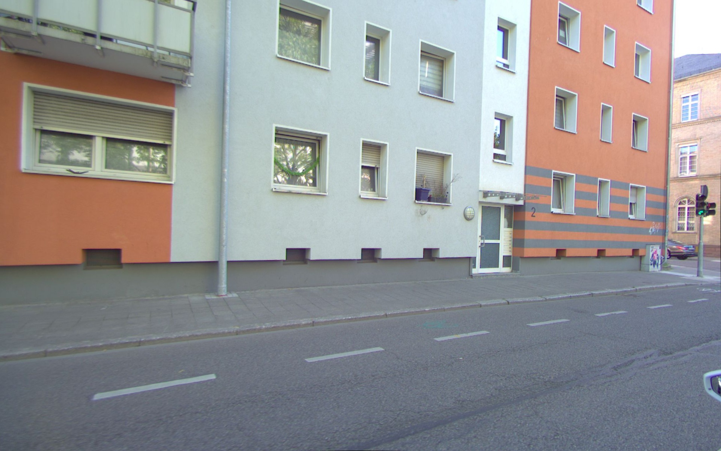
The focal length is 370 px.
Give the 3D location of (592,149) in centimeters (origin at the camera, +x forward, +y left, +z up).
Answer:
(1370, -848, 282)

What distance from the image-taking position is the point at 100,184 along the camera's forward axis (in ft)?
20.9

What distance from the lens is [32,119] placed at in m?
6.14

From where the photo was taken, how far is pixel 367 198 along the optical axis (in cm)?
898

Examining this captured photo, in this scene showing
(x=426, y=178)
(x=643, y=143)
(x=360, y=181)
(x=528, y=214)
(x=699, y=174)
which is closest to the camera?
(x=360, y=181)

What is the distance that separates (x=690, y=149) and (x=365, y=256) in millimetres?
33676

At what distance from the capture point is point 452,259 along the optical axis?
10.6m

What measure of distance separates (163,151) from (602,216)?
1483cm

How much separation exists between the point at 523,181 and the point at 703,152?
2699 centimetres

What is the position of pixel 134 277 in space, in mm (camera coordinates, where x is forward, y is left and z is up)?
(6781, 4191, -869)

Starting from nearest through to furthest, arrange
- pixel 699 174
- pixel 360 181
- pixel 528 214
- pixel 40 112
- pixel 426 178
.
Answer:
1. pixel 40 112
2. pixel 360 181
3. pixel 426 178
4. pixel 528 214
5. pixel 699 174

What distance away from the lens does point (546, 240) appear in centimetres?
1247

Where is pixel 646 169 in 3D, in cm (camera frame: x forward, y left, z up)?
(1580, -1209, 240)

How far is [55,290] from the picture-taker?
624cm

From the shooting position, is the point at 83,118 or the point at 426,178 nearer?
the point at 83,118

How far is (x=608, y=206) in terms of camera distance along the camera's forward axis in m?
14.4

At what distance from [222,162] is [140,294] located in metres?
2.79

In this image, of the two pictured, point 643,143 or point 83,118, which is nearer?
point 83,118

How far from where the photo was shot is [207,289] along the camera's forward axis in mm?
7397

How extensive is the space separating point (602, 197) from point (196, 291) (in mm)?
14608

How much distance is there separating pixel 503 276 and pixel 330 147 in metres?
6.41

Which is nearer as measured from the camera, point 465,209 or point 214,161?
point 214,161

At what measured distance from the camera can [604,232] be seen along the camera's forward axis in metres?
14.3
